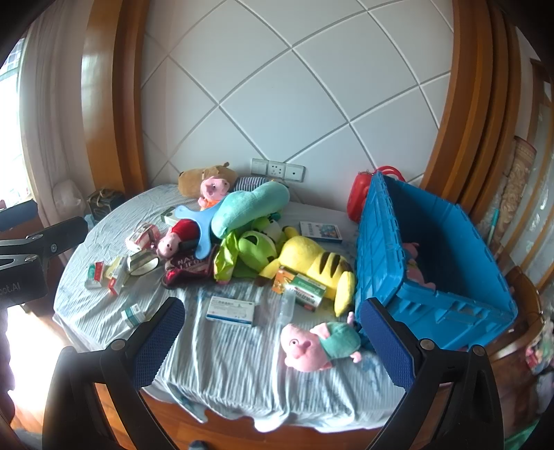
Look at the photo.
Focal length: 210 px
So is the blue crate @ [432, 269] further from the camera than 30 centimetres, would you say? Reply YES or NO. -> YES
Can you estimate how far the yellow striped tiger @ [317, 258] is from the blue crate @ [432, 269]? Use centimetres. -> That's roughly 55.5 centimetres.
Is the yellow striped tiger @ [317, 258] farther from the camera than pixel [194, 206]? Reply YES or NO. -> NO
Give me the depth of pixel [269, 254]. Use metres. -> The camera is 0.633 metres from pixel [269, 254].
